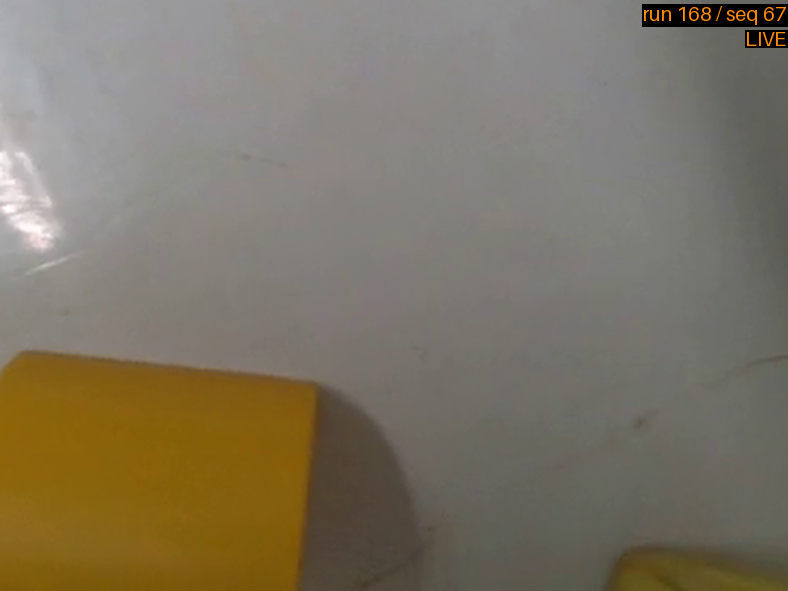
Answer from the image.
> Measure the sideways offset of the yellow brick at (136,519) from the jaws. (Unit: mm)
Left by 16 mm
